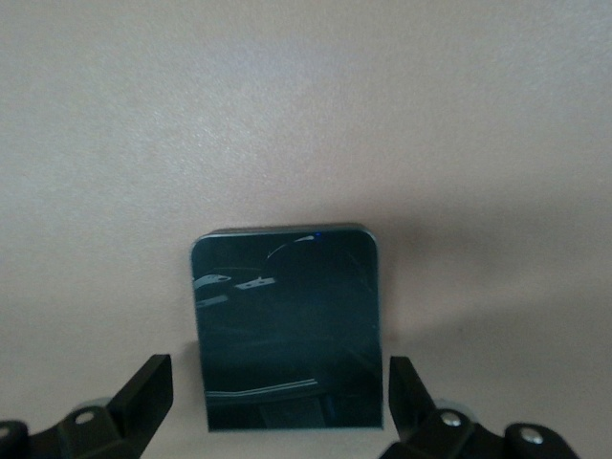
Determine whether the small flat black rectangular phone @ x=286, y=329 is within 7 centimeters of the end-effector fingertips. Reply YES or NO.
YES
